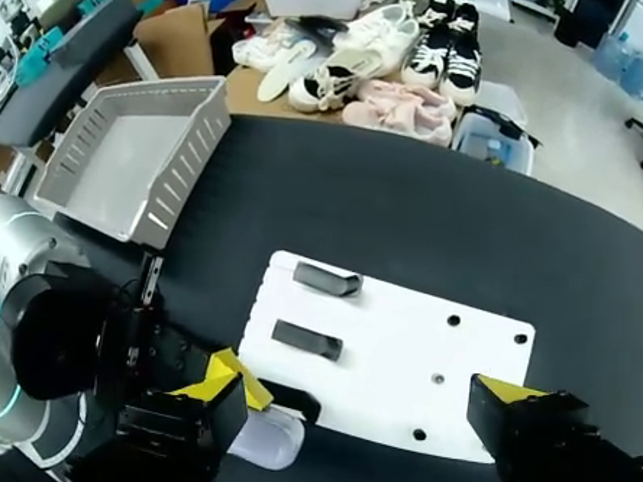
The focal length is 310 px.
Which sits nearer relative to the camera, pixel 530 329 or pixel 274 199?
pixel 530 329

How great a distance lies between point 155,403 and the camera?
0.059 metres

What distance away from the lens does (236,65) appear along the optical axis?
1.453 m

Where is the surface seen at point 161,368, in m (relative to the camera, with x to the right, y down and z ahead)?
(-0.096, 0.071, 0.150)

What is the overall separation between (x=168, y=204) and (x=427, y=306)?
325 mm

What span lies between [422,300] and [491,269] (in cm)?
9.2

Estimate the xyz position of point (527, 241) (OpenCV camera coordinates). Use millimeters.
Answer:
(243, -4, 304)

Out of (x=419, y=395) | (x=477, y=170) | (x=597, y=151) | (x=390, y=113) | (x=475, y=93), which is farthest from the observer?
(x=597, y=151)

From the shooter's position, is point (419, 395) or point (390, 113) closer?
point (419, 395)

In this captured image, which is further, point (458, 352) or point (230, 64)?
point (230, 64)

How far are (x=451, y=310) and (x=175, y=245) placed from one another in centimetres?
33.5

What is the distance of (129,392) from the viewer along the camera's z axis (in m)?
0.149

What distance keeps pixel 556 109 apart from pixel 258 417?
2026mm

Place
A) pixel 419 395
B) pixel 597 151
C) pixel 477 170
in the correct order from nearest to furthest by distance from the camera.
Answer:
1. pixel 419 395
2. pixel 477 170
3. pixel 597 151

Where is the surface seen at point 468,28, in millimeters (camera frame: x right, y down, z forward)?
(438, -704, 723)

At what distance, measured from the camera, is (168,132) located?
0.444 meters

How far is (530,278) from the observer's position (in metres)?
0.288

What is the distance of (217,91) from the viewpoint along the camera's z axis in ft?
1.156

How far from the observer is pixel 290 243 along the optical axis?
1.118 ft

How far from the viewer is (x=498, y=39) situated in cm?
156.0

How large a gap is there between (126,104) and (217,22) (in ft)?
4.218

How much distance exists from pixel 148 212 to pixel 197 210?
7.7 cm

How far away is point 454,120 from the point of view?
2.043 ft
